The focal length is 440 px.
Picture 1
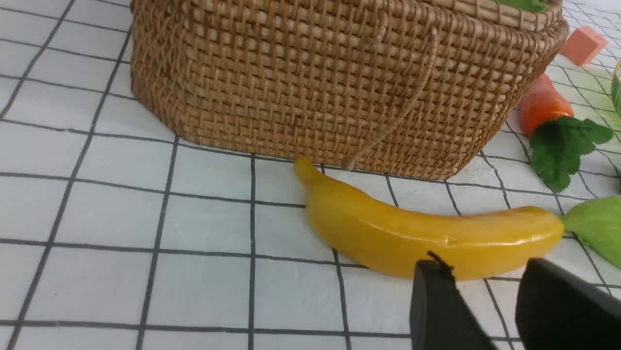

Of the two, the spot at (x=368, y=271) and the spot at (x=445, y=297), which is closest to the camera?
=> spot at (x=445, y=297)
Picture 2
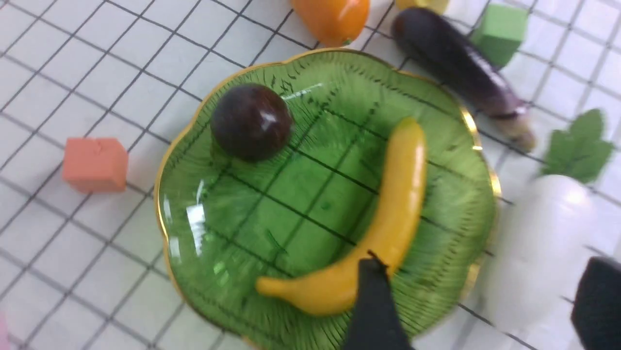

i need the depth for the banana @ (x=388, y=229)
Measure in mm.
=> 300
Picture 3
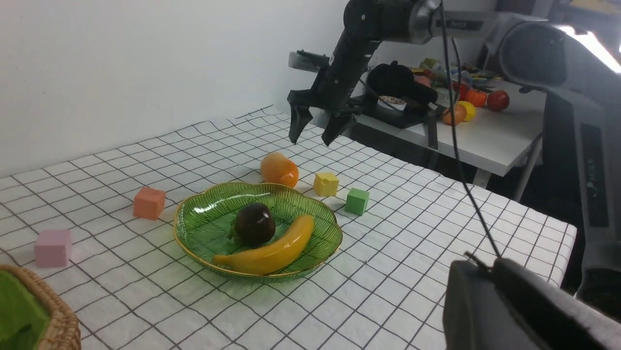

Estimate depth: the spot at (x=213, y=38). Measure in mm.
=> 1014
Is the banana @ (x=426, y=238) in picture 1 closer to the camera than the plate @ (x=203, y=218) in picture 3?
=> yes
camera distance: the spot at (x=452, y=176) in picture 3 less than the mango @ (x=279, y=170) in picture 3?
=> no
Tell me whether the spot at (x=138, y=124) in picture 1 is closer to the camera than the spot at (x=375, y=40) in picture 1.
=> no
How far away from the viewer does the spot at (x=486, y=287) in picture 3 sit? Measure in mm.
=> 99
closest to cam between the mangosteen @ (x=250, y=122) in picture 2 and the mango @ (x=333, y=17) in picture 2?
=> mangosteen
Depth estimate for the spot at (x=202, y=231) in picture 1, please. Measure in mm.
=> 237
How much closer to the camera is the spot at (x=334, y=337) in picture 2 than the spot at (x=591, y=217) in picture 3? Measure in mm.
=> 165
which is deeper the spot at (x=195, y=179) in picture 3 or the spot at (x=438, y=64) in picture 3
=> spot at (x=438, y=64) in picture 3
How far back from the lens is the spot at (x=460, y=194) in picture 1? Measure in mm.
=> 327
